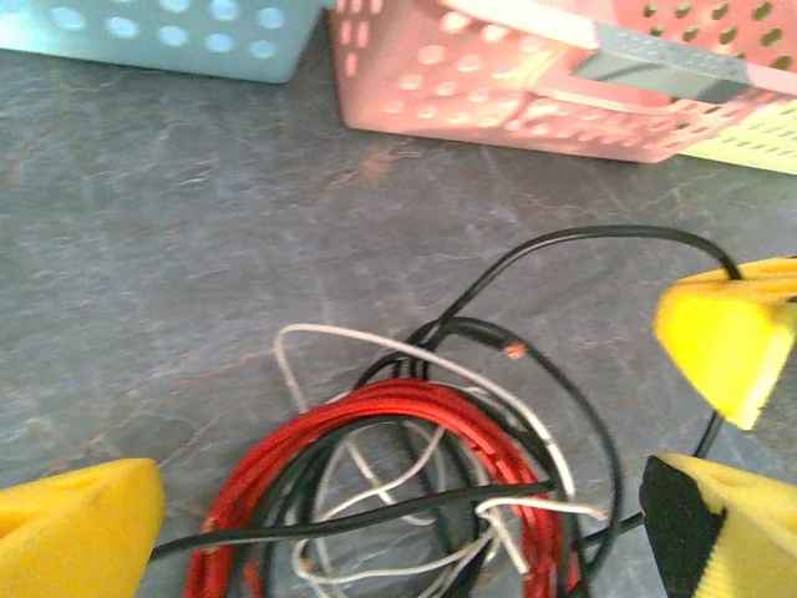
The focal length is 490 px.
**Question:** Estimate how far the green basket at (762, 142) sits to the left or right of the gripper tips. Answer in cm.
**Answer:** I'd say 21.4 cm to the right.

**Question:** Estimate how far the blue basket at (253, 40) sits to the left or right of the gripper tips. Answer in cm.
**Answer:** I'd say 5.1 cm to the left.

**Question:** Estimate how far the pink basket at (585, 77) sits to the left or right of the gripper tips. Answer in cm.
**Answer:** I'd say 6.2 cm to the right.

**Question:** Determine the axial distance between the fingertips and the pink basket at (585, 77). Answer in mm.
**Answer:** Around 112 mm to go.

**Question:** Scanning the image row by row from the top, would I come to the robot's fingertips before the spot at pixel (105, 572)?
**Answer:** Yes.

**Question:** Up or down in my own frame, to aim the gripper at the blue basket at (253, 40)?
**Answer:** You'd move up.

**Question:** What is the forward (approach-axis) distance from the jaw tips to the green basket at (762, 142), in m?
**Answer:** 0.232 m.

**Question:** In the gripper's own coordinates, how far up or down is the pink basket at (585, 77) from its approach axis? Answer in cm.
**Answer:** Shift 6.8 cm up.

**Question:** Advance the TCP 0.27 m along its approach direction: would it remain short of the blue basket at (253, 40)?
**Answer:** no

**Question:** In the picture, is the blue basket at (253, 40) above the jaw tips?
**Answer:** Yes.

